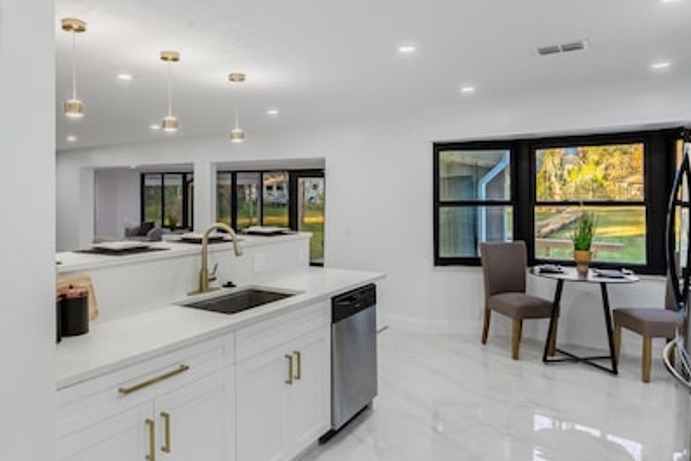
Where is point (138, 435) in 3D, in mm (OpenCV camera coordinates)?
(-740, 725, 1791)

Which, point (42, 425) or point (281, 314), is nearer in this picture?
point (42, 425)

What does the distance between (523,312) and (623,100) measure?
6.72 ft

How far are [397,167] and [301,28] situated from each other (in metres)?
3.14

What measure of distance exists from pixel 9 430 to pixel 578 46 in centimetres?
368

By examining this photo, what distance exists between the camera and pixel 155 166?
27.8ft

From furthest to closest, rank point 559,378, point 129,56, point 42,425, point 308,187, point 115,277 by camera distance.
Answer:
point 308,187
point 559,378
point 129,56
point 115,277
point 42,425

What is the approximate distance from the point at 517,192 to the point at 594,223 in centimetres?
74

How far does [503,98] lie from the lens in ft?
17.3

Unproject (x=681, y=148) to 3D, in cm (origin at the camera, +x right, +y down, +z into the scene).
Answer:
(289, -74, 501)

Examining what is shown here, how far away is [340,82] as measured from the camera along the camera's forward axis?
433 cm

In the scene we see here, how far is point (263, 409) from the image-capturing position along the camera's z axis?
8.17ft

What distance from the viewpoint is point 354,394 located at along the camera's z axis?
10.8ft

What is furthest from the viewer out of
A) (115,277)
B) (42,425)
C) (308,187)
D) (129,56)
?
(308,187)

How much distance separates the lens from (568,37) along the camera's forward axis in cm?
333

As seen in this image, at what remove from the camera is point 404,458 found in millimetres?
3021

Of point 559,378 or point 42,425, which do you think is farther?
point 559,378

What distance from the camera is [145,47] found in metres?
3.17

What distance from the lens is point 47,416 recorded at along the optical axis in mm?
1391

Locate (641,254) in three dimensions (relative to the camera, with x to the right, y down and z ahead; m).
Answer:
(2.66, 0.20, 5.26)

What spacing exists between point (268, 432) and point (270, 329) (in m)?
0.49

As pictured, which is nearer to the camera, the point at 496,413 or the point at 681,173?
the point at 681,173

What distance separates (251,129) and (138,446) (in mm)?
5587
